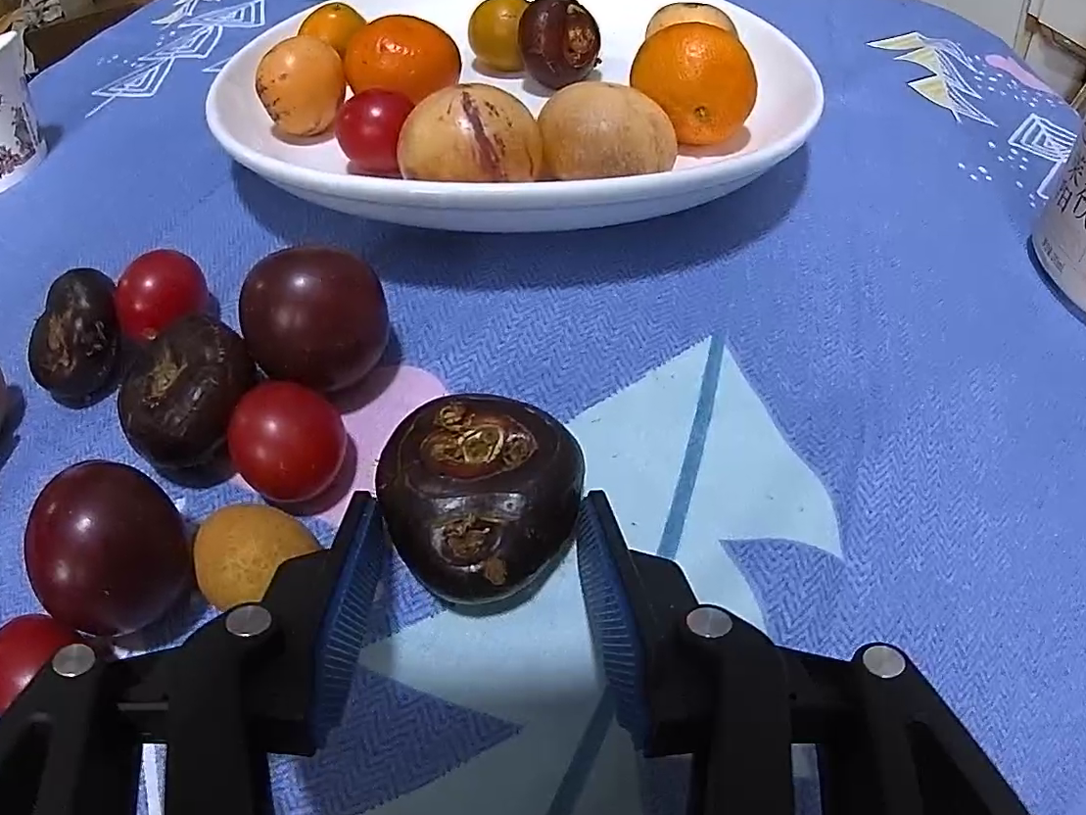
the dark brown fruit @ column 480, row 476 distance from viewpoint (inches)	5
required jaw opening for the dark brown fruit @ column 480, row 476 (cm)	4
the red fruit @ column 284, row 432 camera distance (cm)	12
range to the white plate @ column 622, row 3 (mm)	289
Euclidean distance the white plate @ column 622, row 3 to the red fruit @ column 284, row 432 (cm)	29
